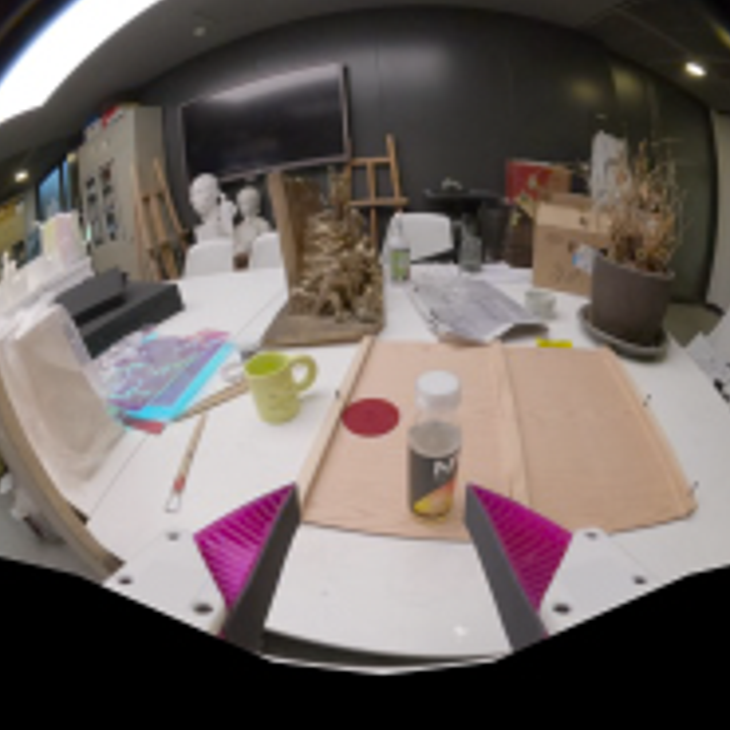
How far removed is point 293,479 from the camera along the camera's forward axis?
0.45m

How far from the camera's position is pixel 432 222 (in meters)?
1.82

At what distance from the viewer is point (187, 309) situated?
1.10 meters

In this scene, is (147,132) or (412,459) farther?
(147,132)

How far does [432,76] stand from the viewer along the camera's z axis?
1.86 metres

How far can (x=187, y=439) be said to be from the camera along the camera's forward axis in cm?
53.1

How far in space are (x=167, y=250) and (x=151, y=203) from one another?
1.627 ft

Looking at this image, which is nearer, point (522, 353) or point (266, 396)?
point (266, 396)

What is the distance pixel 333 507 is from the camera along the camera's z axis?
1.330ft

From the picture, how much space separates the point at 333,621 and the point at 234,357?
62.3 centimetres

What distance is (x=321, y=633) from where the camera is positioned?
0.26 m

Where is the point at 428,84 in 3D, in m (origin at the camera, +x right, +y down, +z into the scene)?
(0.436, -2.105, 1.902)

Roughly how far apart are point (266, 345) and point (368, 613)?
605 millimetres

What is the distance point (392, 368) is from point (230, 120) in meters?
2.77

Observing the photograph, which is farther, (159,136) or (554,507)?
(159,136)

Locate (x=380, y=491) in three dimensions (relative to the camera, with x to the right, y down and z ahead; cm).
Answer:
(1.9, 16.1, 42.1)

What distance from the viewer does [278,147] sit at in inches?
88.70

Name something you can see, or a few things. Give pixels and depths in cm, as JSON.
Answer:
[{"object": "yellow-green mug", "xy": [278, 380], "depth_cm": 52.1}, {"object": "small bottle", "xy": [436, 443], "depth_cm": 30.5}, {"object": "red round coaster", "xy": [368, 420], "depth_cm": 54.1}, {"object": "white table", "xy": [376, 585], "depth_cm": 31.0}, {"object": "brown mat", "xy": [593, 428], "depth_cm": 45.7}, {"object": "pencil", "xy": [187, 463], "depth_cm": 47.5}]
